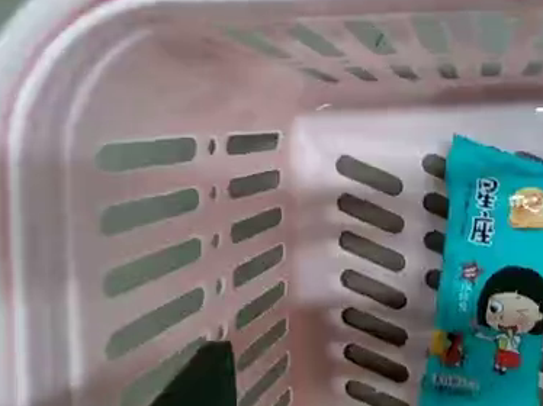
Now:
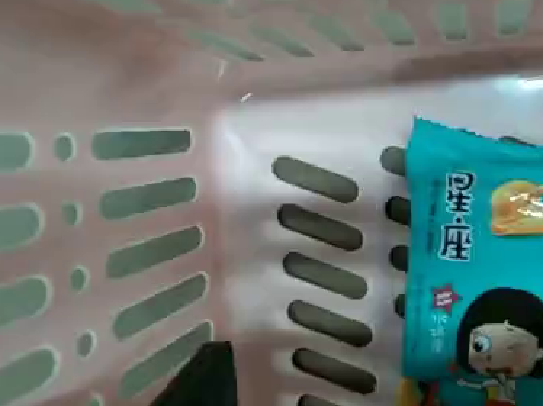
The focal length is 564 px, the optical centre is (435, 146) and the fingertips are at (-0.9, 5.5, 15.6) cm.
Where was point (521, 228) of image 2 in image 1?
[531, 223]
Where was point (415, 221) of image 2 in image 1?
[452, 213]
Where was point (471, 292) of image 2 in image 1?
[490, 268]
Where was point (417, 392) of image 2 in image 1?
[446, 340]
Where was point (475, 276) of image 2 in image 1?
[494, 256]
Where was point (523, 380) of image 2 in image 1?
[525, 336]
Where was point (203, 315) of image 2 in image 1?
[281, 276]
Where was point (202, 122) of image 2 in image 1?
[287, 127]
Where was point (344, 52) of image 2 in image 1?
[403, 80]
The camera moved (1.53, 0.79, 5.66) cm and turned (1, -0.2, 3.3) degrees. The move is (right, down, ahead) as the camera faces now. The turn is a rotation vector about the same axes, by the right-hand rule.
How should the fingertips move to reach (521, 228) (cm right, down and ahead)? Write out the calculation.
In image 1: (531, 223)
Lens distortion: small
Corrected for the turn = (531, 223) rotated by (-1, 0.2, -3.3) degrees = (538, 227)
Parallax in x = 538 - 521 = 17 px
Pixels from centre = 538 - 435 = 103 px
Depth = (focal length × move right - pixels from centre × move ahead) / parallax = (564 × 1.53 - 103 × 5.66) / 17 = (862.92 - 582.98) / 17 = 279.94 / 17 = 16.5 cm
Right of the camera = (x - centre x) × depth / focal length = (521 - 435) × 16.5 / 564 = 2.5 cm
Down from the camera = (y - centre y) × depth / focal length = (228 - 146) × 16.5 / 564 = 2.4 cm
From the fingertips = (right, down, depth) - fingertips = (2.5, 2.4, 16.5) - (-0.9, 5.5, 15.6) = (3.4, -3.1, 0.9) cm
Would closing now pinch that exact spot? no
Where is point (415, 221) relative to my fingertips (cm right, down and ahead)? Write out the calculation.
In image 1: (452, 213)
Lens distortion: small
Corrected for the turn = (452, 213) rotated by (-1, 0.2, -3.3) degrees = (458, 222)
Parallax in x = 458 - 415 = 43 px
Pixels from centre = 458 - 435 = 23 px
Depth = (focal length × move right - pixels from centre × move ahead) / parallax = (564 × 1.53 - 23 × 5.66) / 43 = (862.92 - 130.18) / 43 = 732.74 / 43 = 17.0 cm
Right of the camera = (x - centre x) × depth / focal length = (415 - 435) × 17.0 / 564 = -0.6 cm
Down from the camera = (y - centre y) × depth / focal length = (221 - 146) × 17.0 / 564 = 2.3 cm
From the fingertips = (right, down, depth) - fingertips = (-0.6, 2.3, 17.0) - (-0.9, 5.5, 15.6) = (0.3, -3.2, 1.4) cm
Would closing now pinch that exact spot? no
